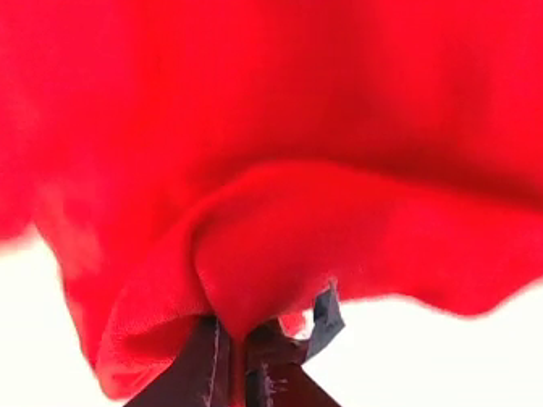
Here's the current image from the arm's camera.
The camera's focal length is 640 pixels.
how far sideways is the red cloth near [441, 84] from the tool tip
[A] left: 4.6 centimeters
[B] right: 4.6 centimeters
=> [B]
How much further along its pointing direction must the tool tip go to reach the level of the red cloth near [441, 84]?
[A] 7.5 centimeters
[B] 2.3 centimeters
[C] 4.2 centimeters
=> [C]
